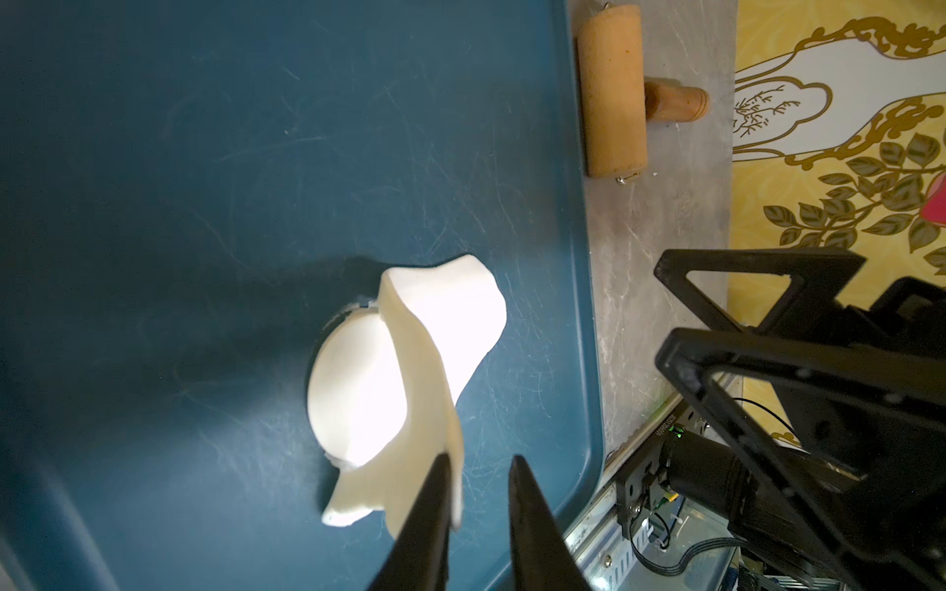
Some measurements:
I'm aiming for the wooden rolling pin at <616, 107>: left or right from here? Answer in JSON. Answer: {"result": "right"}
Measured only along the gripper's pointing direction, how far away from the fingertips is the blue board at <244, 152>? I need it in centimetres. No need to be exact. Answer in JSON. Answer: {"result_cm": 6}
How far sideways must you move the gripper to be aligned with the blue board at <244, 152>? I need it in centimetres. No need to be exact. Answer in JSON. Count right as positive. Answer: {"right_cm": -8}
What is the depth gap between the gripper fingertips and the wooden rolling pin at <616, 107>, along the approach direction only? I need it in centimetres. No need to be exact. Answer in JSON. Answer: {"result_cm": 18}
